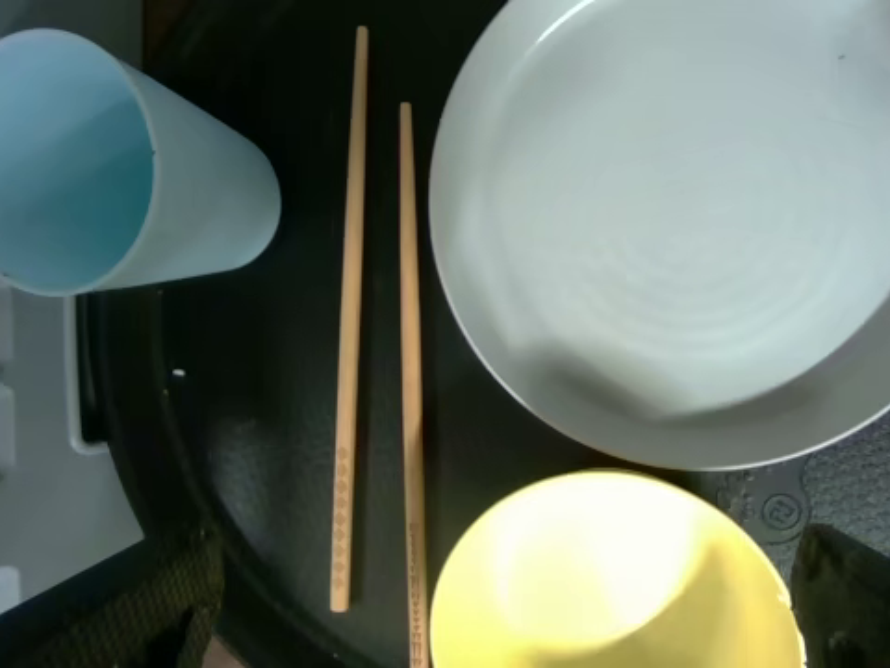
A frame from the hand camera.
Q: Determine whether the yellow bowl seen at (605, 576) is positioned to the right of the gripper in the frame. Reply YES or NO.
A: YES
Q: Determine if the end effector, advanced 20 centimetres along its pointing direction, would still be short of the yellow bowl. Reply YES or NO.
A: NO
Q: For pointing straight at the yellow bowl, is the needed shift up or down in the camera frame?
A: Down
